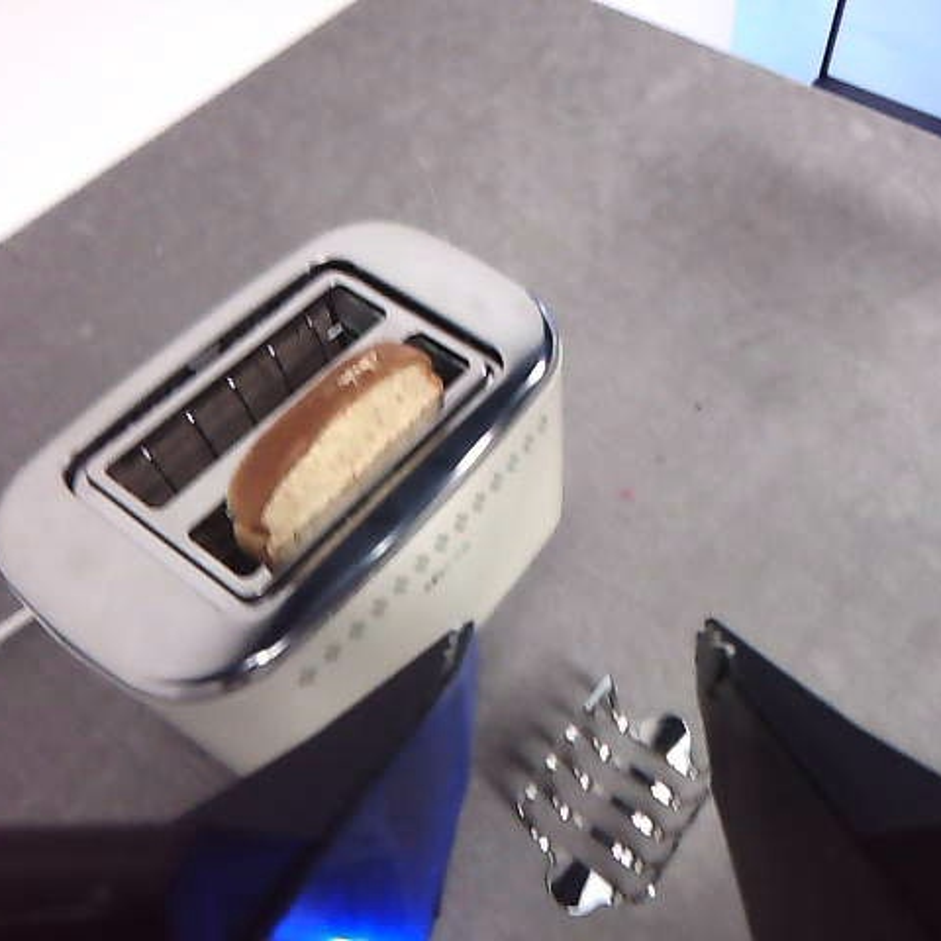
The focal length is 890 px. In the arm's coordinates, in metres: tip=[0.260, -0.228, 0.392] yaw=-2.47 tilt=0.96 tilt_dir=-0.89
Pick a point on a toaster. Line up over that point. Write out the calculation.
Toaster: at (116, 549)
Going straight down, the gripper lands: below the image
Gap right in the image ≈ -0.196 m
Gap up in the image ≈ 0.130 m
Image right, in the arm's axes = (cos(yaw), sin(yaw)) = (cos(-2.47), sin(-2.47)) = (-0.783, -0.622)
Image up, in the arm's axes = (-sin(yaw), cos(yaw)) = (0.622, -0.783)
Move = gap right * image right + gap up * image up = -0.196 * (-0.783, -0.622) + 0.130 * (0.622, -0.783) = (0.234, 0.020) m
New position = tip + move = (0.260, -0.228) + (0.234, 0.020) = (0.494, -0.208) m
Distance to move = sqrt(0.234^2 + 0.020^2) = 0.235 m
Lined up to begin with (within 0.02 m)? 0.235 >= 0.02, so no
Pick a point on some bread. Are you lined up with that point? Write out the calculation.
Bread: at (373, 402)
Going straight down, the gripper lands: below the image
Gap right in the image ≈ -0.088 m
Gap up in the image ≈ 0.174 m
Image right, in the arm's axes = (cos(yaw), sin(yaw)) = (cos(-2.47), sin(-2.47)) = (-0.783, -0.622)
Image up, in the arm's axes = (-sin(yaw), cos(yaw)) = (0.622, -0.783)
Move = gap right * image right + gap up * image up = -0.088 * (-0.783, -0.622) + 0.174 * (0.622, -0.783) = (0.177, -0.082) m
New position = tip + move = (0.260, -0.228) + (0.177, -0.082) = (0.437, -0.310) m
Distance to move = sqrt(0.177^2 + (-0.082)^2) = 0.195 m
Lined up (within 0.02 m)? 0.195 >= 0.02, so no
